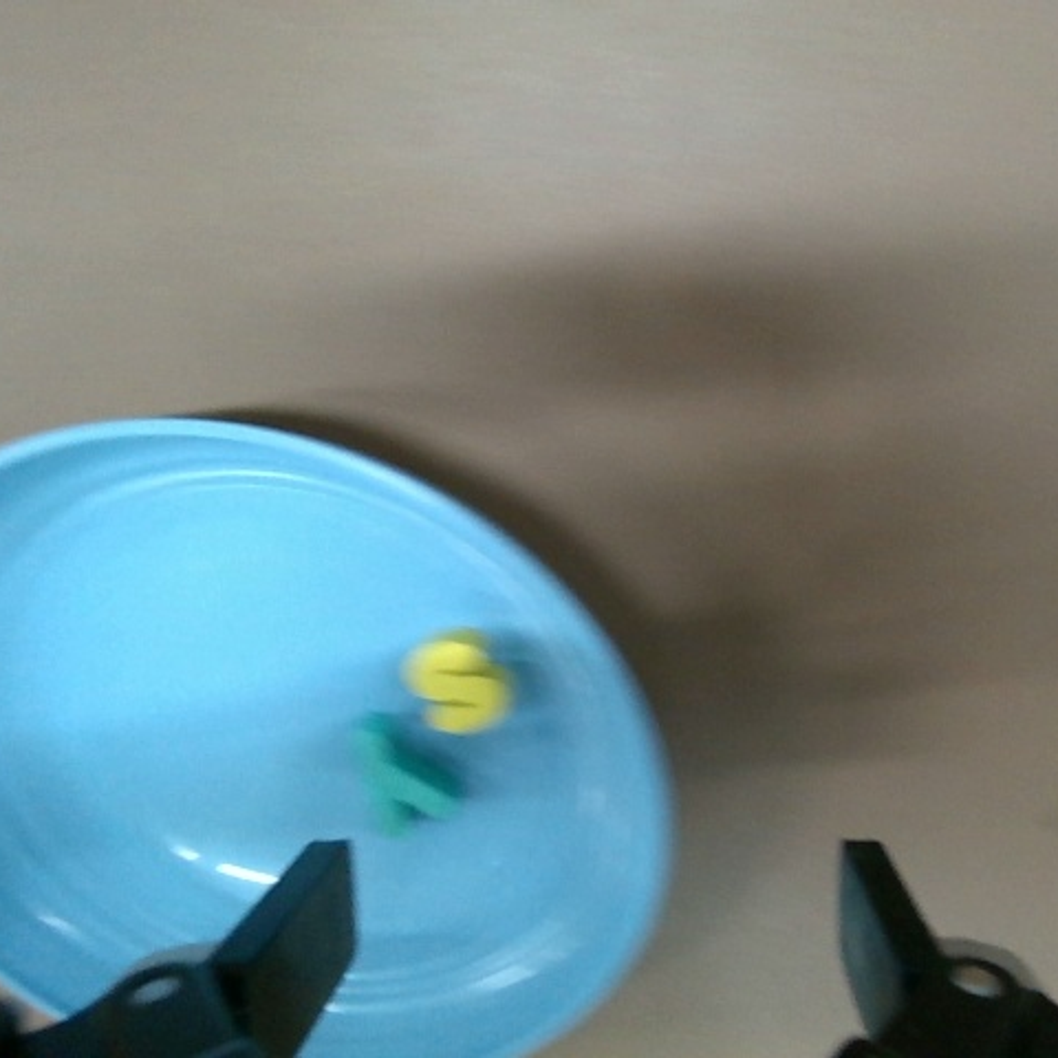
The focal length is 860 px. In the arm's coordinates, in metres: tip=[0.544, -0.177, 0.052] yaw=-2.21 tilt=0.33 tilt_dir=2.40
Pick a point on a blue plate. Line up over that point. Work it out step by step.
Blue plate: at (184, 605)
Where the gripper would land: (613, 739)
Error right in the picture ~ -0.105 m
Error up in the picture ~ 0.027 m
Picture right, in the arm's axes = (cos(yaw), sin(yaw)) = (cos(-2.21), sin(-2.21)) = (-0.597, -0.803)
Picture up, in the arm's axes = (-sin(yaw), cos(yaw)) = (0.803, -0.597)
Move = error right * picture right + error up * picture up = -0.105 * (-0.597, -0.803) + 0.027 * (0.803, -0.597) = (0.084, 0.068) m
Target = tip + move = (0.544, -0.177) + (0.084, 0.068) = (0.628, -0.109) m
Distance to move = sqrt(0.084**2 + 0.068**2) = 0.108 m
Already lined up (within 0.02 m)? 0.108 >= 0.02, so no
